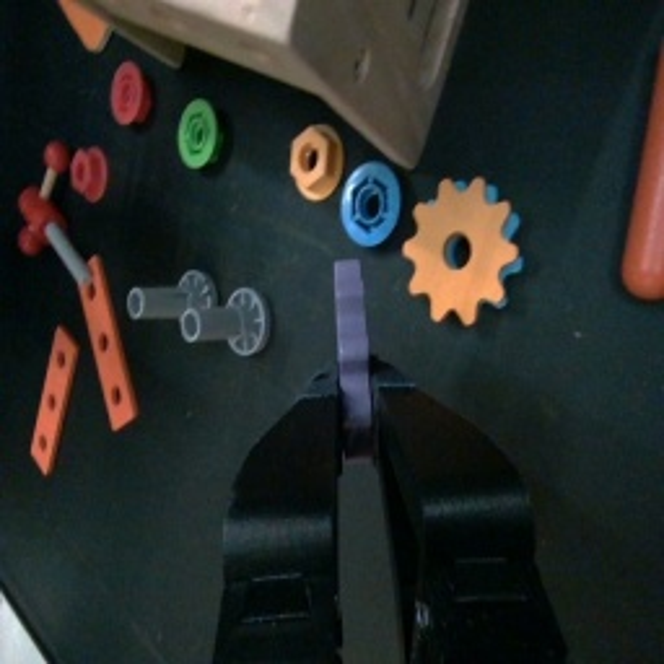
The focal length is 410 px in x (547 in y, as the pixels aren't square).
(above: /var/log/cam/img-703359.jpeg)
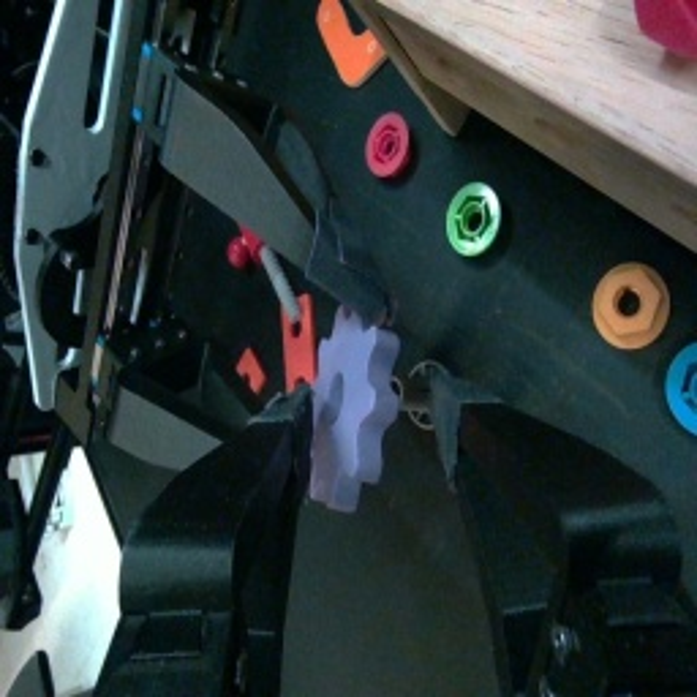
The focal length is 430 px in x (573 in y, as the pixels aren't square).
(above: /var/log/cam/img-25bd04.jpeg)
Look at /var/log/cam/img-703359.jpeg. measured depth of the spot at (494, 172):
0.20 meters
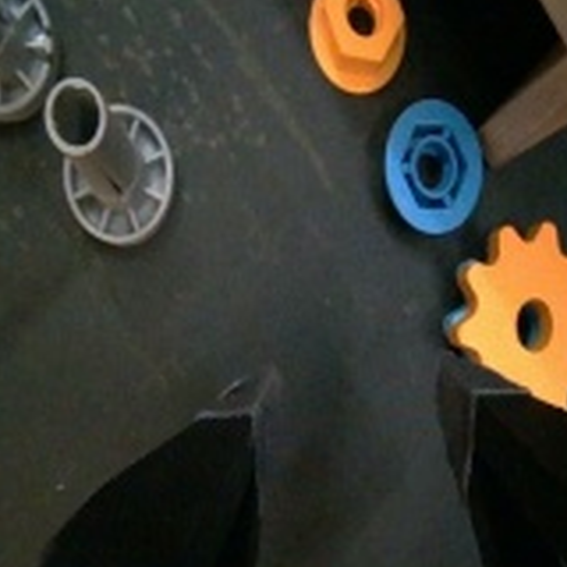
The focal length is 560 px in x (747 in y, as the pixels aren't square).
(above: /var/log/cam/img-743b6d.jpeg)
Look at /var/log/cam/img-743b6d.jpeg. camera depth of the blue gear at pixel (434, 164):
0.18 meters
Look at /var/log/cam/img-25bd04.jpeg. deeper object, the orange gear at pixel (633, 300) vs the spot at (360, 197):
The spot at (360, 197)
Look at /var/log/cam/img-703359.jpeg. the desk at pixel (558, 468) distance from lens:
0.19 meters
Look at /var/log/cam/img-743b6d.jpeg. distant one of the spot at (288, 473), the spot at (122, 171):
The spot at (288, 473)
